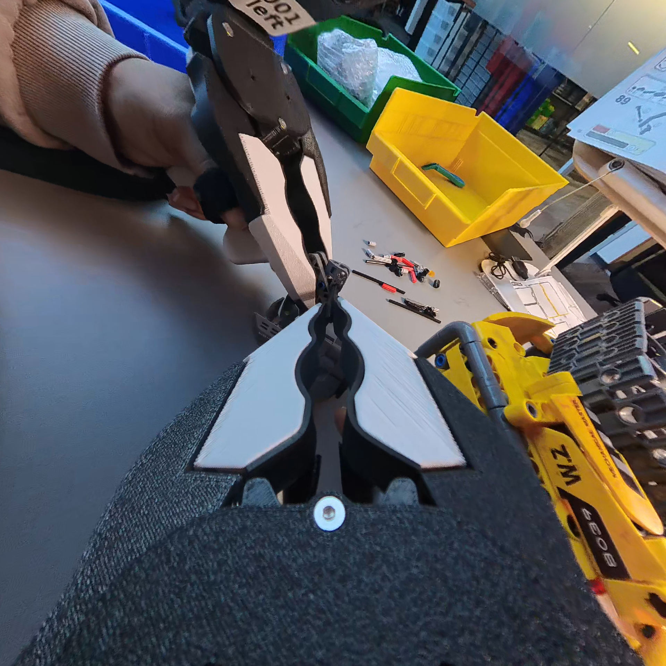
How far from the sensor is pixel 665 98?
276 millimetres

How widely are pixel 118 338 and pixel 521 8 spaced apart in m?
5.49

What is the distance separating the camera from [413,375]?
8.9 cm

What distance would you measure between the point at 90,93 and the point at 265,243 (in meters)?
0.15

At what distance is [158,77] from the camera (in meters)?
0.17

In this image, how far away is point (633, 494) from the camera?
0.08m

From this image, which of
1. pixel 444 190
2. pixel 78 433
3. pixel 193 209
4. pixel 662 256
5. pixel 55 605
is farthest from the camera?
pixel 662 256

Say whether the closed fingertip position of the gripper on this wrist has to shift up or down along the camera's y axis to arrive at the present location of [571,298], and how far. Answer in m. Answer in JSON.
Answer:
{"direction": "up", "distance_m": 0.044}

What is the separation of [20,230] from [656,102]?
22.29 inches

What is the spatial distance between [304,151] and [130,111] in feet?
0.36

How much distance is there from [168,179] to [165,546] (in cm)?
29.4

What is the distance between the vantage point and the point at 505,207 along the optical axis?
38.2cm

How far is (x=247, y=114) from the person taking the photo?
0.486ft

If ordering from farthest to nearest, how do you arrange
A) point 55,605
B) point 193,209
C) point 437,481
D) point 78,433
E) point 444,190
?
point 444,190 → point 193,209 → point 78,433 → point 55,605 → point 437,481

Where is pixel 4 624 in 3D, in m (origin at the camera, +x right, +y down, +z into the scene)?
(-0.127, 0.112, 0.108)

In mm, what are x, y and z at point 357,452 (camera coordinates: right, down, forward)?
(6, 31, 73)

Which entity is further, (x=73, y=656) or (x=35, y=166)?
(x=35, y=166)

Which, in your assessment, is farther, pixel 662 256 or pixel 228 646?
pixel 662 256

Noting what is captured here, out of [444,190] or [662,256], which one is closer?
[444,190]

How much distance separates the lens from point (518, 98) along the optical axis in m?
3.74

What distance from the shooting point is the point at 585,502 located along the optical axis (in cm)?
8.2

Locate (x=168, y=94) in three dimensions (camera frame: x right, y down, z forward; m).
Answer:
(-0.098, -0.142, 0.166)

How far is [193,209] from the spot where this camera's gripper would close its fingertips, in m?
0.14

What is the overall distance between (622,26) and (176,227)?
480.4 cm

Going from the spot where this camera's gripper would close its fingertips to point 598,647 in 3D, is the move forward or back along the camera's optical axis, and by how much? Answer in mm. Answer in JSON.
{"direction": "back", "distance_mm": 112}

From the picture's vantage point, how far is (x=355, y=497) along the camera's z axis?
0.589 ft

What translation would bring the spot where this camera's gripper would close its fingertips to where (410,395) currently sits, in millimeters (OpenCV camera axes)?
(23, 33, -71)
